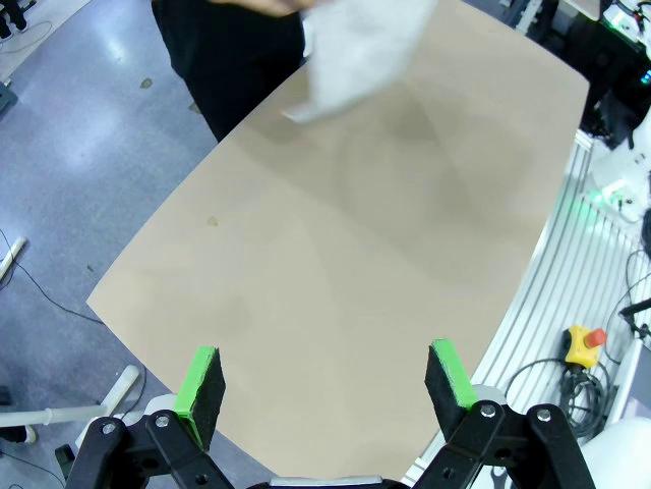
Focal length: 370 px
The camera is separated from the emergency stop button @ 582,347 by 24.5 inches.
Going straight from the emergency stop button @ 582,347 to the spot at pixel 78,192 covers 84.4 inches.
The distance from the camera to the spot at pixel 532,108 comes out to 28.6 inches.
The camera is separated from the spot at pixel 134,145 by 67.0 inches.
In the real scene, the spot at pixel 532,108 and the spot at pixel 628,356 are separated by 25.0 inches, point to point.
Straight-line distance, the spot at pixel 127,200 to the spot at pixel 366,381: 60.5 inches.
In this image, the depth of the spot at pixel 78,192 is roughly 63.7 inches.
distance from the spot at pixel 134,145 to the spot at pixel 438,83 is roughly 62.6 inches
